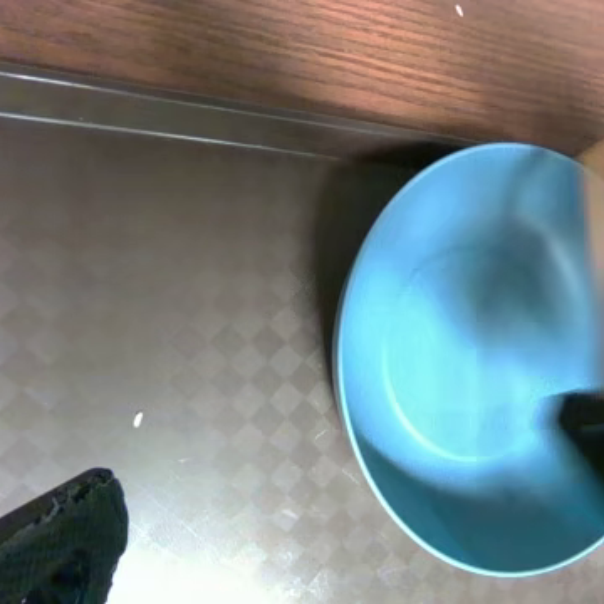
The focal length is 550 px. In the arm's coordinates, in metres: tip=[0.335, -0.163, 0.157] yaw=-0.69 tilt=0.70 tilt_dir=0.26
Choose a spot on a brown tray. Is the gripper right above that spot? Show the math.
Brown tray: at (98, 232)
Where the gripper would land: (207, 408)
Error right in the picture ≈ -0.048 m
Error up in the picture ≈ 0.074 m
Picture right, in the arm's axes = (cos(yaw), sin(yaw)) = (cos(-0.69), sin(-0.69)) = (0.771, -0.637)
Picture up, in the arm's axes = (-sin(yaw), cos(yaw)) = (0.637, 0.771)
Move = error right × picture right + error up × picture up = -0.048 × (0.771, -0.637) + 0.074 × (0.637, 0.771) = (0.010, 0.088) m
Goal = tip + move = (0.335, -0.163) + (0.010, 0.088) = (0.345, -0.075) m
Length of the move = √(0.010² + 0.088²) = 0.089 m
Lined up (within 0.02 m)? 0.089 ≥ 0.02, so no
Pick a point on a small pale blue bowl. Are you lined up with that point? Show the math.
Small pale blue bowl: at (467, 336)
Where the gripper would land: (207, 408)
Error right in the picture ≈ 0.135 m
Error up in the picture ≈ 0.036 m
Picture right, in the arm's axes = (cos(yaw), sin(yaw)) = (cos(-0.69), sin(-0.69)) = (0.771, -0.637)
Picture up, in the arm's axes = (-sin(yaw), cos(yaw)) = (0.637, 0.771)
Move = error right × picture right + error up × picture up = 0.135 × (0.771, -0.637) + 0.036 × (0.637, 0.771) = (0.127, -0.058) m
Goal = tip + move = (0.335, -0.163) + (0.127, -0.058) = (0.462, -0.221) m
Length of the move = √(0.127² + (-0.058)²) = 0.140 m
Lined up (within 0.02 m)? 0.140 ≥ 0.02, so no
